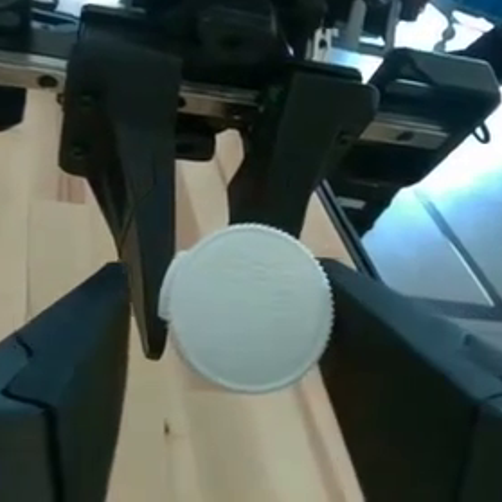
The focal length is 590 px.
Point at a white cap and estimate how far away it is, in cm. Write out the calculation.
Location: (245, 294)
Edge pixels: (212, 234), (288, 385)
Apparent size = sqrt((288 - 212)**2 + (385 - 234)**2) = 169 px
True size ~ 2.5 cm
Depth = focal length * true size / apparent size = 590 * 2.5 / 169 = 8.7 cm
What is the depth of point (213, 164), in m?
0.539
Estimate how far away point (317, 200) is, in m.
0.552
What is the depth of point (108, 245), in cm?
41.0
